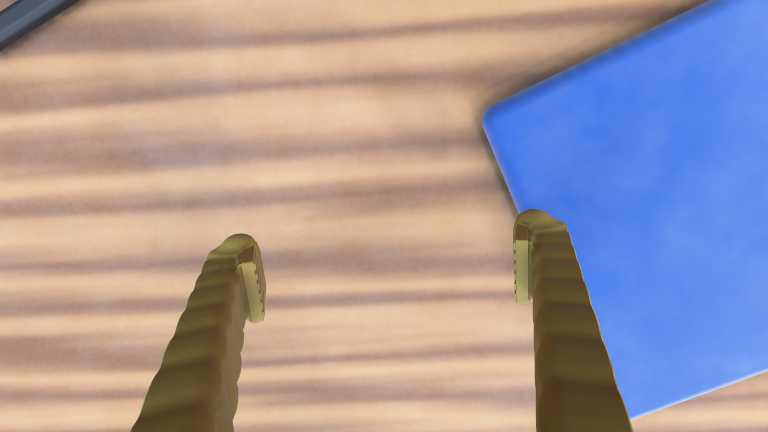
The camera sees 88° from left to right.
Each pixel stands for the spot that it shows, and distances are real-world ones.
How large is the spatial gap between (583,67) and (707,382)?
26.1 centimetres

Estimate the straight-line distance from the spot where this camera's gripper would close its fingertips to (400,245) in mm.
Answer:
82

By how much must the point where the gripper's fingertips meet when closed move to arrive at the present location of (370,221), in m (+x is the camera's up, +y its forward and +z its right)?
(0.018, 0.077, -0.012)

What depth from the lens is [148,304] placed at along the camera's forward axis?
331mm

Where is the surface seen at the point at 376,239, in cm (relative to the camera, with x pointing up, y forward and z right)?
(-1.8, 31.3, -0.6)

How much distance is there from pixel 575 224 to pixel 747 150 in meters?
0.120

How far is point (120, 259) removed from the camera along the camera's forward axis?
32.2 cm

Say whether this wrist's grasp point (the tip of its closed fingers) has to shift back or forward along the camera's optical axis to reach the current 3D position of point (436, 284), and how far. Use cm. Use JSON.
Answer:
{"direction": "forward", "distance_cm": 8.8}

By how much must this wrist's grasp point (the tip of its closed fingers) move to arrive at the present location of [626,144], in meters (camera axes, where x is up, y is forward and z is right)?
(0.070, 0.037, 0.161)

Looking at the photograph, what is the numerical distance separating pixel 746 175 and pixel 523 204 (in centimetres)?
14.9

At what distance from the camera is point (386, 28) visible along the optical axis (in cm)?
27.6

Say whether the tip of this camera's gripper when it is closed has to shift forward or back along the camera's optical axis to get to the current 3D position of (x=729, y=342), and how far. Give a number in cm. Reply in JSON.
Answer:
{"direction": "forward", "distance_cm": 7.0}

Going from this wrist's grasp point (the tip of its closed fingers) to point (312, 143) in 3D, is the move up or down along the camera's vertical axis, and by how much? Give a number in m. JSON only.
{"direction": "up", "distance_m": 0.076}

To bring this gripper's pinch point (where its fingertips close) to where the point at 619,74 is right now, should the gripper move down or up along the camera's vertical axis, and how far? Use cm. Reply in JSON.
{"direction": "up", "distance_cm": 11.3}

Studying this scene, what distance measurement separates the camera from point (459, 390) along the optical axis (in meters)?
0.344

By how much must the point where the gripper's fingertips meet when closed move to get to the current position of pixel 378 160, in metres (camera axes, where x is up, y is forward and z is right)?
(0.063, 0.065, -0.006)

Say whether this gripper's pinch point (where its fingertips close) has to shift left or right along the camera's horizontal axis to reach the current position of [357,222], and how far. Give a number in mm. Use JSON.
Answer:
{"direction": "left", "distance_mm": 22}

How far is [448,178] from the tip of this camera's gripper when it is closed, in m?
0.096

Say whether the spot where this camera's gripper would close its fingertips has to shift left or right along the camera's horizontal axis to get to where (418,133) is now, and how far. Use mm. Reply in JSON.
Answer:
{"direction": "right", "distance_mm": 24}

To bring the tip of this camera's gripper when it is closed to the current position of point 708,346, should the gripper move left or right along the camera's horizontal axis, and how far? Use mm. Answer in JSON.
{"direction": "right", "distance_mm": 244}
